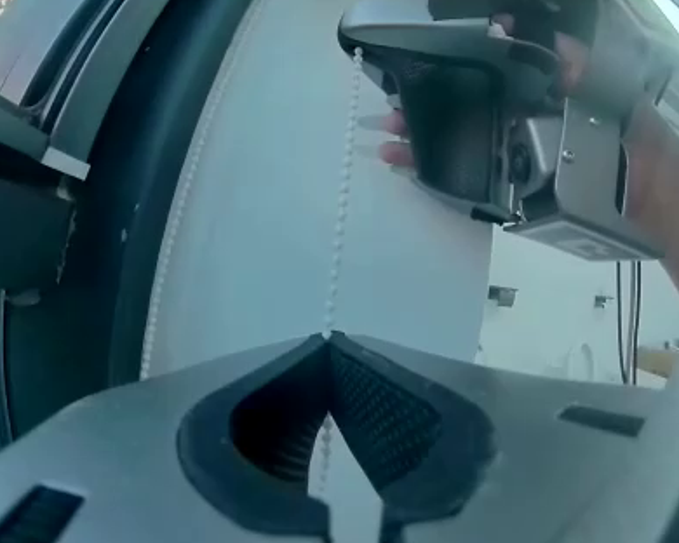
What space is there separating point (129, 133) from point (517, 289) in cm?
212.6

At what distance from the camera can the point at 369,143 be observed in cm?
16.9

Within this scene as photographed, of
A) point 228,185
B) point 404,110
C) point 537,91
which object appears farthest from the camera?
point 228,185

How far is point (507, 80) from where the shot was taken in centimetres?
8.9

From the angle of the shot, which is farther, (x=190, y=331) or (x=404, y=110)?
(x=190, y=331)

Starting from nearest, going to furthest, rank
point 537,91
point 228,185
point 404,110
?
point 537,91 < point 404,110 < point 228,185

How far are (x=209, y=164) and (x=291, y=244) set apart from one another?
86 mm

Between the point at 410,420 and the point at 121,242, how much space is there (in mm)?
170

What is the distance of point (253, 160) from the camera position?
0.168m

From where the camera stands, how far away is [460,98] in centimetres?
10.9

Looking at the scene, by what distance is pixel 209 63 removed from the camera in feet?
0.463

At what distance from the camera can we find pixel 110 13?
0.248ft

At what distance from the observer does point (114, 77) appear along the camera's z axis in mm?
99

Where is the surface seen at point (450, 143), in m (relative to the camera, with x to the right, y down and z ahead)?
(0.059, -0.064, 0.121)

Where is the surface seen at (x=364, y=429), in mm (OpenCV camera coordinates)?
(10, 60, 97)

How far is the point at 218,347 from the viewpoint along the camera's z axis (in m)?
0.175

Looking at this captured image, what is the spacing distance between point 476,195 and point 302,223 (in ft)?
0.354

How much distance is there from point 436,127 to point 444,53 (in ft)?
0.127

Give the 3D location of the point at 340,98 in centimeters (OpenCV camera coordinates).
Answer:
(0.2, -12.7, 16.7)

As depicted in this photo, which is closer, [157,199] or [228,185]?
[157,199]

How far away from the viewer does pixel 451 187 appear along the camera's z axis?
0.131 meters

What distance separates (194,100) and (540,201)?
214 mm

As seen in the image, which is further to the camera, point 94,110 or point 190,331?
point 190,331
